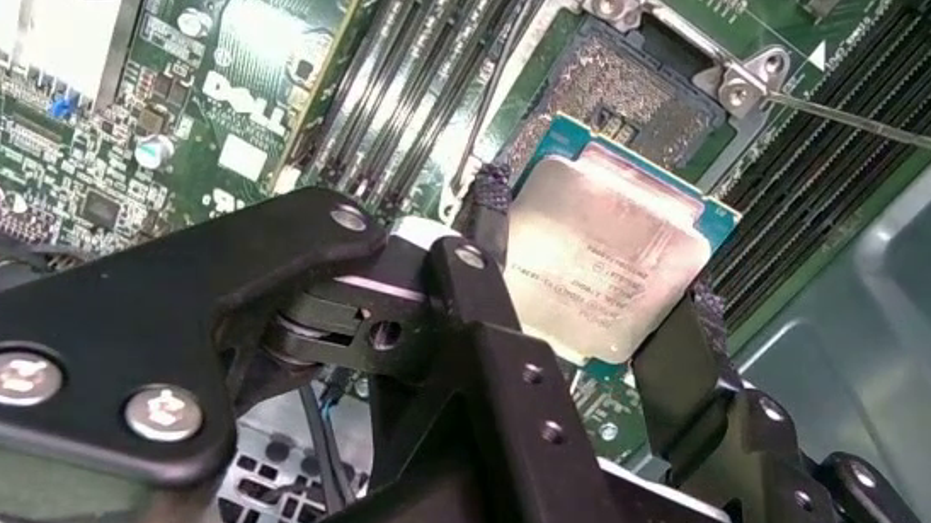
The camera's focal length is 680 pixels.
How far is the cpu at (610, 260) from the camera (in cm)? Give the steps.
Physical size ≈ 4.2 cm
Opposite edges: (511, 202), (677, 299)
Size in pixels = √((677 - 511)² + (299 - 202)²) = 192 px
Depth = focal length · physical size / size in pixels = 680 · 4.2 / 192 = 14.9 cm
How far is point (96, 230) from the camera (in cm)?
23.6
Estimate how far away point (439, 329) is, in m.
0.099
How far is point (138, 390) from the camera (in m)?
0.061
